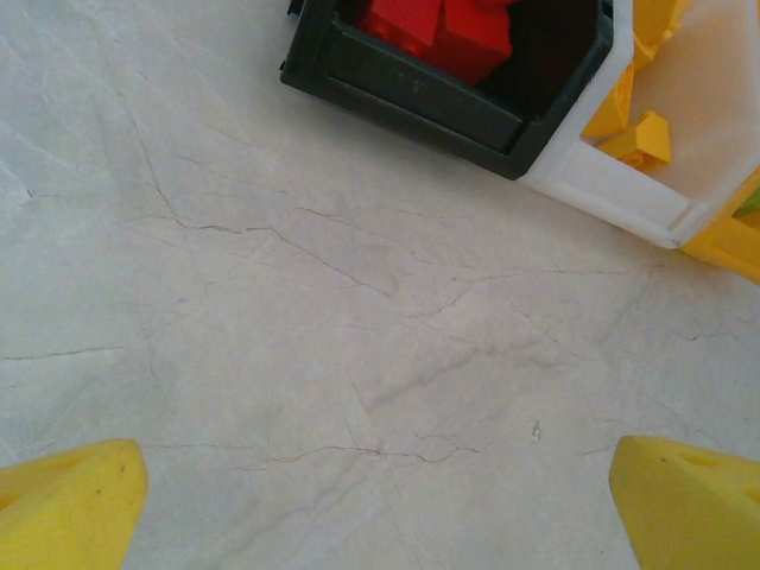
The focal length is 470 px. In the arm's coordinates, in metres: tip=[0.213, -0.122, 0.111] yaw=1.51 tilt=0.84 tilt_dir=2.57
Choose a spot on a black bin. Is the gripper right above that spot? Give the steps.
Black bin: at (416, 89)
Where the gripper would land: (254, 437)
Error right in the image ≈ 0.047 m
Error up in the image ≈ 0.136 m
Image right, in the arm's axes = (cos(yaw), sin(yaw)) = (cos(1.51), sin(1.51)) = (0.061, 0.998)
Image up, in the arm's axes = (-sin(yaw), cos(yaw)) = (-0.998, 0.061)
Move = error right × image right + error up × image up = 0.047 × (0.061, 0.998) + 0.136 × (-0.998, 0.061) = (-0.133, 0.055) m
New position = tip + move = (0.213, -0.122) + (-0.133, 0.055) = (0.080, -0.067) m
Length of the move = √((-0.133)² + 0.055²) = 0.144 m
Lined up (within 0.02 m)? 0.144 ≥ 0.02, so no
